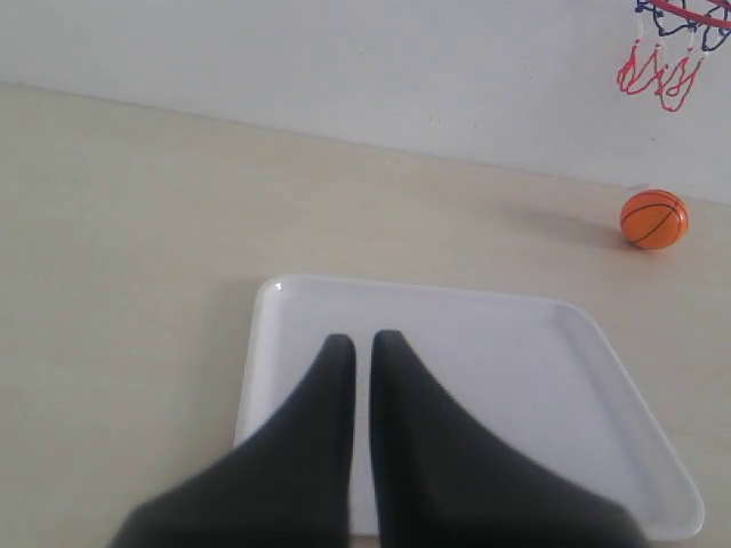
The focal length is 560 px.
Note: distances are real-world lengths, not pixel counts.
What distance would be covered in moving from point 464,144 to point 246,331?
1.308 feet

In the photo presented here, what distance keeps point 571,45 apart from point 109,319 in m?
0.525

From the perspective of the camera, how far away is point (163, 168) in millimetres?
551

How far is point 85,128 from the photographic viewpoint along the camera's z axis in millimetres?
595

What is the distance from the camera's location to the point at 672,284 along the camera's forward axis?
520 mm

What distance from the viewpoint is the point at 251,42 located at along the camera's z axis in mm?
620

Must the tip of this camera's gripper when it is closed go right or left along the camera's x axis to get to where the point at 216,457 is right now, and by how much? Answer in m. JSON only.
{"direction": "left", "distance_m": 0.079}

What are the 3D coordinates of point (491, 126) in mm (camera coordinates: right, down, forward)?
(150, -143, 660)

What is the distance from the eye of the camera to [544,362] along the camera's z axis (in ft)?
1.323

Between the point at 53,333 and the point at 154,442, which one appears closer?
the point at 154,442

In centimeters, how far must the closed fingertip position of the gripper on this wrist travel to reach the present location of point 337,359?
2.4

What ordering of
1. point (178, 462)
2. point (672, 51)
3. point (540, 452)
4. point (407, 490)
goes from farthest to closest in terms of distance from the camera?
point (672, 51), point (540, 452), point (178, 462), point (407, 490)

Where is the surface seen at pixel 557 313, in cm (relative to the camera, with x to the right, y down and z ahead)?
(15.6, 5.2, 45.2)

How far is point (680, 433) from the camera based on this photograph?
1.207 ft

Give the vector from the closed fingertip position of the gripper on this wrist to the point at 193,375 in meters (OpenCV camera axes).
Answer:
(-0.105, 0.045, 0.223)

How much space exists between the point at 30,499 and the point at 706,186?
0.743 m

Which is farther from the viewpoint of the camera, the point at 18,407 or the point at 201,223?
the point at 201,223

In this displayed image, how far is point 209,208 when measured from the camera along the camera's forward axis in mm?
505

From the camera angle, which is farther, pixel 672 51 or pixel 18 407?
pixel 672 51

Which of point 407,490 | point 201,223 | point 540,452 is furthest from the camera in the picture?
point 201,223

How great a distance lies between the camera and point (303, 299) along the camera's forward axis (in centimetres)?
41.8

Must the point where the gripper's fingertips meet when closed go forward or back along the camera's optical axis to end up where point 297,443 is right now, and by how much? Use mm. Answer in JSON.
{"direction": "back", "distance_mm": 47}

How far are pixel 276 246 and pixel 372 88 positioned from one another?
10.25 inches

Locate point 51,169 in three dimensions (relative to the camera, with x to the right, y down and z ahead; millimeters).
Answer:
(-283, -72, 516)

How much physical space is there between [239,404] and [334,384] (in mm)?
259

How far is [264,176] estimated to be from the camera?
0.571 m

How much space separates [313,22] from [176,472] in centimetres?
47.7
